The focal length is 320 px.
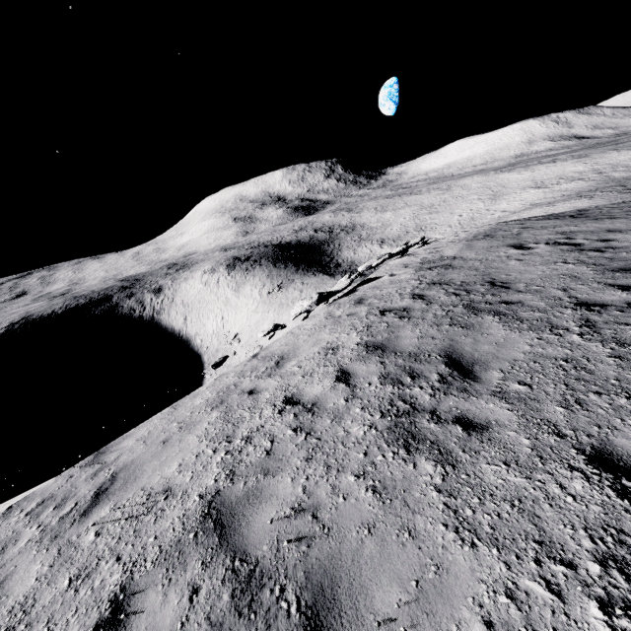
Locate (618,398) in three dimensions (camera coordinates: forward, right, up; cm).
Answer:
(368, 354, -97)

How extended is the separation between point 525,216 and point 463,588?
60256 millimetres

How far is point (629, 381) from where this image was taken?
3895mm

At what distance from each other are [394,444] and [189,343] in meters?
69.1

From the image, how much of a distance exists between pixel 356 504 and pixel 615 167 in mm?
90233

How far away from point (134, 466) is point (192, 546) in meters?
2.49

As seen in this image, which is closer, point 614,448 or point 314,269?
point 614,448

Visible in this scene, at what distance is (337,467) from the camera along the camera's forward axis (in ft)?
12.4

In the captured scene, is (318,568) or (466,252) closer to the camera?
(318,568)

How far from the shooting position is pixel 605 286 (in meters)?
6.45

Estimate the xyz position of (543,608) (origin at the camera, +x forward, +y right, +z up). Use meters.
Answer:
(2.16, 1.57, -2.01)

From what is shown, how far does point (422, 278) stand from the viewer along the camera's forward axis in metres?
10.4

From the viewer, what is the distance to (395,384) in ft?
16.7

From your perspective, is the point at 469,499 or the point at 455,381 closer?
the point at 469,499

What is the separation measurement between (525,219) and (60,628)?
68.5ft

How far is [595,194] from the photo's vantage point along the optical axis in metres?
47.1

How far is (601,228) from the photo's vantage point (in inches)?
412

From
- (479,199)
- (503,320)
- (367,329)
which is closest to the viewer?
(503,320)

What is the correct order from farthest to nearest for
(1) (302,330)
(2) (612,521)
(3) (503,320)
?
1. (1) (302,330)
2. (3) (503,320)
3. (2) (612,521)

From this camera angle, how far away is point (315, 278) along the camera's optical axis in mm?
66562

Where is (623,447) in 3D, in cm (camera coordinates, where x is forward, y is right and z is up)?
(311, 304, -130)

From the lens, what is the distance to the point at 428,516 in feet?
9.71

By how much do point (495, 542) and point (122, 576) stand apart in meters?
3.56
